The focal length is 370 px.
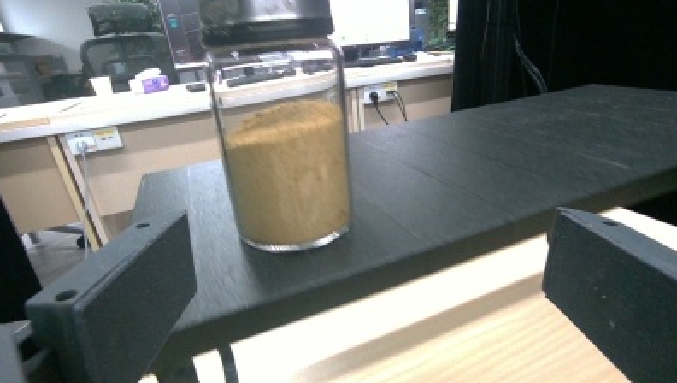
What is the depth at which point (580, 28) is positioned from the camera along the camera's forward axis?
1243mm

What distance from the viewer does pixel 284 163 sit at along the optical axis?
7.41 inches

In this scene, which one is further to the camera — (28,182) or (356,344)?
(28,182)

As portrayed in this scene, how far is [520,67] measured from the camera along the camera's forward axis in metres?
1.393

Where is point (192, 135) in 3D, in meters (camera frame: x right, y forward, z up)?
(-0.642, 1.630, 0.244)

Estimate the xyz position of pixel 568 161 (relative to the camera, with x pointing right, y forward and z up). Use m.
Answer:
(0.174, 0.280, 0.023)

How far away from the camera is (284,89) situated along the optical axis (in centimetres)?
18.2

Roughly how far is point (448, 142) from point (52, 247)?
8.230 feet

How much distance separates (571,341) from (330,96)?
38.6cm

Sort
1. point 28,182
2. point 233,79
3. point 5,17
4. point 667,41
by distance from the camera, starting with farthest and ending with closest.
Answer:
point 5,17, point 28,182, point 667,41, point 233,79

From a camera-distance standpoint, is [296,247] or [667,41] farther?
[667,41]

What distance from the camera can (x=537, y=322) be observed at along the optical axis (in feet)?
1.389

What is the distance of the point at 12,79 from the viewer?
2192 millimetres

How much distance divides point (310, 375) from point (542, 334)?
0.259 metres

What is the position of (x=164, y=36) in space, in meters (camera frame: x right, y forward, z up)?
(-0.861, 1.836, 0.768)

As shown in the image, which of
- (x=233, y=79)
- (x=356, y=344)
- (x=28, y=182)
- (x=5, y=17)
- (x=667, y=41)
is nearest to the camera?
(x=233, y=79)

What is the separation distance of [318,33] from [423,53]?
2.218 meters

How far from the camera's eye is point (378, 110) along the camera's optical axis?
6.428 ft

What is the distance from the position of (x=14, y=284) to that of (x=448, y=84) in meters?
2.065

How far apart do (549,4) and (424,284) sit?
3.995 ft

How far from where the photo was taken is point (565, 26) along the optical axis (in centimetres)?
123.7

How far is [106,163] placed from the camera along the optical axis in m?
1.544

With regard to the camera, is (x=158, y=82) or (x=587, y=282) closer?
(x=587, y=282)
